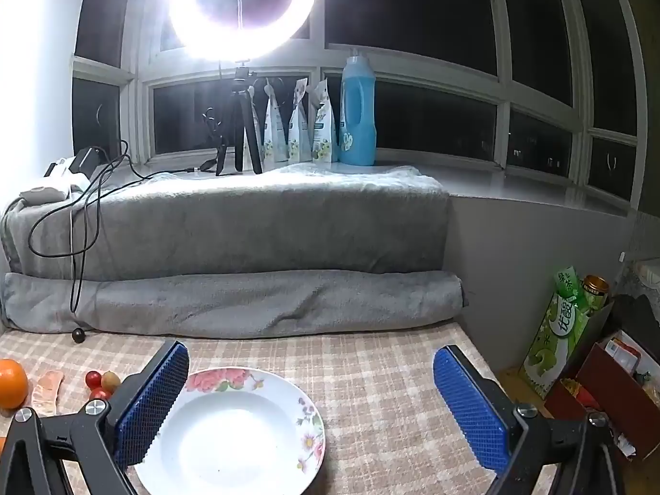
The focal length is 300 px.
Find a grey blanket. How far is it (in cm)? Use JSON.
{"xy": [297, 301], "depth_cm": 39.9}
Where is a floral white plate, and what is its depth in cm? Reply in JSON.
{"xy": [238, 446], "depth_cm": 23.5}
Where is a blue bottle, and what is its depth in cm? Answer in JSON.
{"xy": [358, 80], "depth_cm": 59.0}
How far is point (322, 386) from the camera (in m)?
0.32
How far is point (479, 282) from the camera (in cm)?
46.3
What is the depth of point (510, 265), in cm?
45.6
